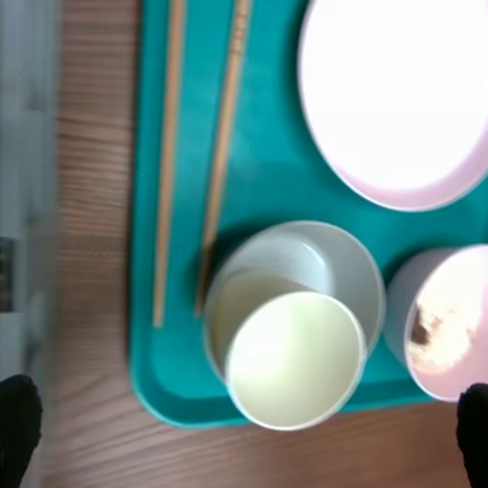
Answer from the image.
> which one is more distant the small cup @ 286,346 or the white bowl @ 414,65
white bowl
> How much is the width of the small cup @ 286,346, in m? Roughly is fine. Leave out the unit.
0.09
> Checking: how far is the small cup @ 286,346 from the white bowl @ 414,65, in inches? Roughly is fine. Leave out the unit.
9
